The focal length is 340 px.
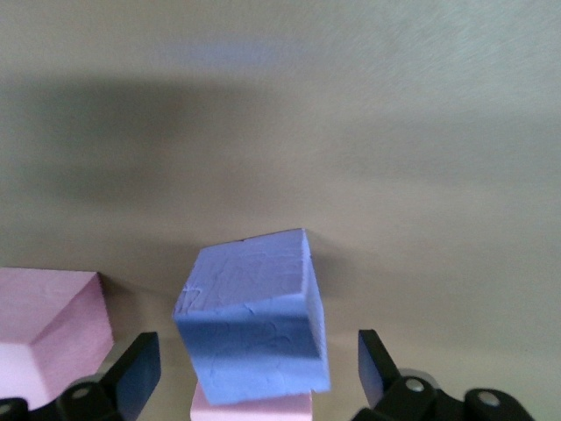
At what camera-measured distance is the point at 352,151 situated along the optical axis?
0.561 ft

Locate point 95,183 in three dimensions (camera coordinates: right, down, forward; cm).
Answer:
(-10.1, -1.5, 18.2)

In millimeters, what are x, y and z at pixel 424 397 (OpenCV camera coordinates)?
(41, 54, 98)

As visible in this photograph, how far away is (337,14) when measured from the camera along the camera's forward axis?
0.147m

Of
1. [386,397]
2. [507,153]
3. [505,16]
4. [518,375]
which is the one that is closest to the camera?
[386,397]

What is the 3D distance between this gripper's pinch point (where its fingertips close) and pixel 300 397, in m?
0.043

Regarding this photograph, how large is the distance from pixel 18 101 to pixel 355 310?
0.216m

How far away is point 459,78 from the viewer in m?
0.156

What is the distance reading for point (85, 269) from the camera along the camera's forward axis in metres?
0.205

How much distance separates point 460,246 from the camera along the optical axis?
0.626 feet

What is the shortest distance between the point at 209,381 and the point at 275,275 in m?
0.056

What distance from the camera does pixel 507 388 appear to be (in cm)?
23.3

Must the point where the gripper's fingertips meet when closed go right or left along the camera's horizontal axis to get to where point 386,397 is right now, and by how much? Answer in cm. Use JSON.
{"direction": "right", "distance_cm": 4.1}

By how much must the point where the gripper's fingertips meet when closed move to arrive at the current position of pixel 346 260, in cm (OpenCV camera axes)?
(4.8, -3.1, 3.4)

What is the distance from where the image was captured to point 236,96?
162mm

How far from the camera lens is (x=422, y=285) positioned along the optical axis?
20.2 centimetres

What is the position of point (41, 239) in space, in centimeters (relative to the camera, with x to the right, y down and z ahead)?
(-14.1, 1.6, 19.7)

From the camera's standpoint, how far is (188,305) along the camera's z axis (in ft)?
0.467

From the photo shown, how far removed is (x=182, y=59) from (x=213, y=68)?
0.048ft

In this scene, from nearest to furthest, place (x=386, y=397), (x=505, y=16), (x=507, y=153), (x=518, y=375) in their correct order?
(x=386, y=397) → (x=505, y=16) → (x=507, y=153) → (x=518, y=375)

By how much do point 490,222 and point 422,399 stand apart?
0.406ft

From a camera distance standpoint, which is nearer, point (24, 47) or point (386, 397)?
point (386, 397)

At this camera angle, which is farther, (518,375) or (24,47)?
(518,375)

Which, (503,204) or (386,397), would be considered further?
(503,204)

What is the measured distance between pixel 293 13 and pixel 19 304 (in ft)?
0.649

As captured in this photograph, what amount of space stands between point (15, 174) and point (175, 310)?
12.4 cm

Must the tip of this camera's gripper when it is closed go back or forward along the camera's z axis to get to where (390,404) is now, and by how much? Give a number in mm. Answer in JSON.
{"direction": "back", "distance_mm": 70}
